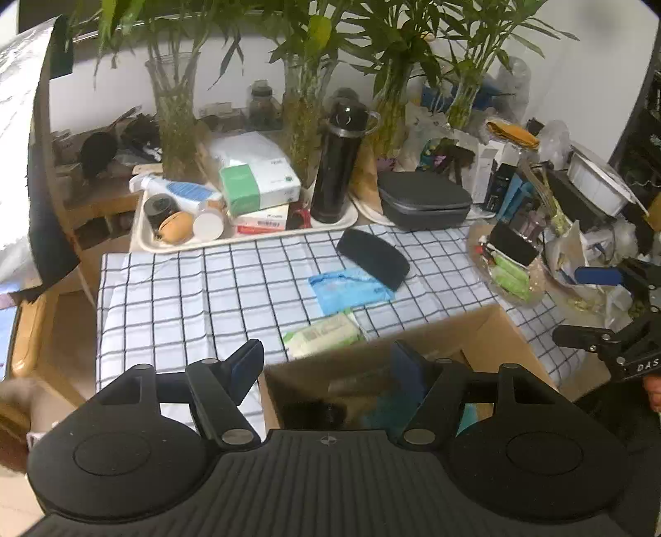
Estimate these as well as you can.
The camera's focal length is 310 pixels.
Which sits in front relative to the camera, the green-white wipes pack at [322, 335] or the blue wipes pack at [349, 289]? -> green-white wipes pack
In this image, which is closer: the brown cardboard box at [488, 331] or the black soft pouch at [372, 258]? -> brown cardboard box
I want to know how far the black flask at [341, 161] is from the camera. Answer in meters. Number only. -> 0.501
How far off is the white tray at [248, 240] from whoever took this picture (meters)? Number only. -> 0.515
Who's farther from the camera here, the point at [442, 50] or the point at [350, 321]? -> point at [442, 50]
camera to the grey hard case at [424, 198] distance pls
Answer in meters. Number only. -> 0.581
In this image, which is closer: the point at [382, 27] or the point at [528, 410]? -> point at [528, 410]
